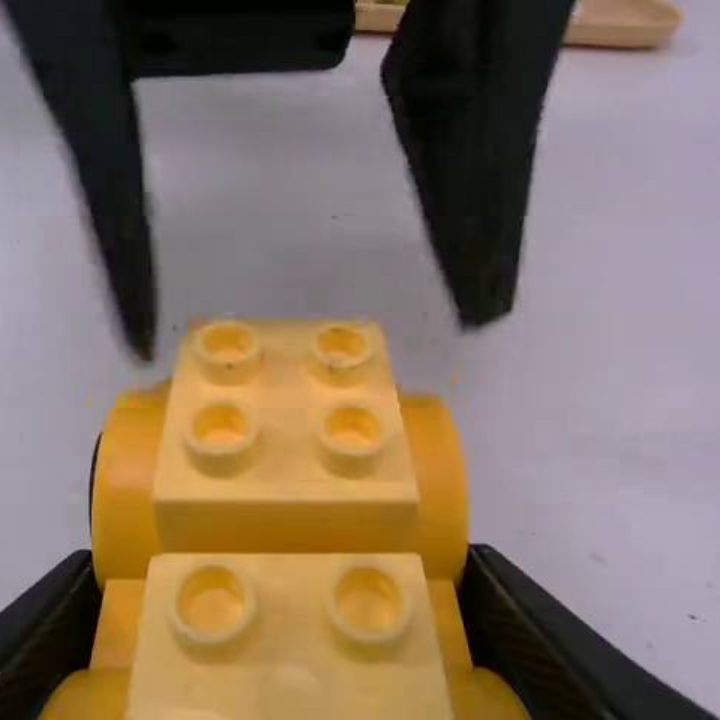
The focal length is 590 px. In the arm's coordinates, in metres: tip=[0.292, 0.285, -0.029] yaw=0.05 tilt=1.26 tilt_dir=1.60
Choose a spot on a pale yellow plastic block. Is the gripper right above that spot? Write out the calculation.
Pale yellow plastic block: at (248, 636)
Spot straight below the gripper: (289, 582)
Error right in the picture ≈ -0.006 m
Error up in the picture ≈ -0.020 m
Picture right, in the arm's axes = (cos(yaw), sin(yaw)) = (cos(0.05), sin(0.05)) = (0.999, 0.050)
Picture up, in the arm's axes = (-sin(yaw), cos(yaw)) = (-0.050, 0.999)
Move = error right × picture right + error up × picture up = -0.006 × (0.999, 0.050) + (-0.020) × (-0.050, 0.999) = (-0.005, -0.020) m
Target = tip + move = (0.292, 0.285) + (-0.005, -0.020) = (0.287, 0.265) m
Length of the move = √((-0.005)² + (-0.020)²) = 0.021 m
Lined up (within 0.02 m)? 0.021 ≥ 0.02, so no
